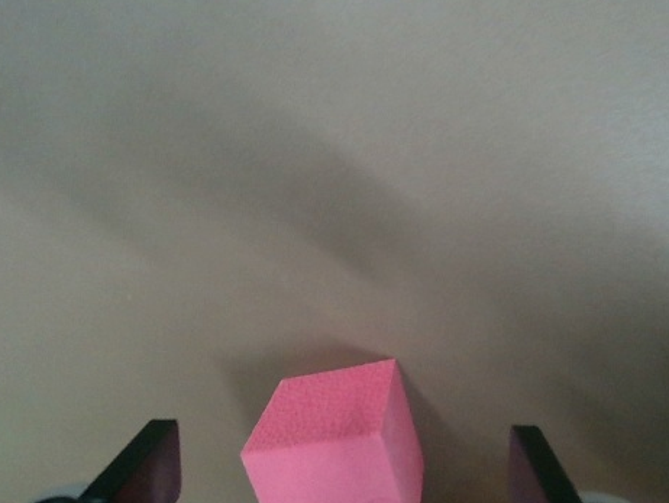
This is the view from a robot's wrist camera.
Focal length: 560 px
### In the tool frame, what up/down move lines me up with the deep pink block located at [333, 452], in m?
Move 0.026 m down.

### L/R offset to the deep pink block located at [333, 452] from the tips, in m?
It's 0.008 m left.

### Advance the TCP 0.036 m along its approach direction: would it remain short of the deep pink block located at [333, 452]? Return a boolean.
true

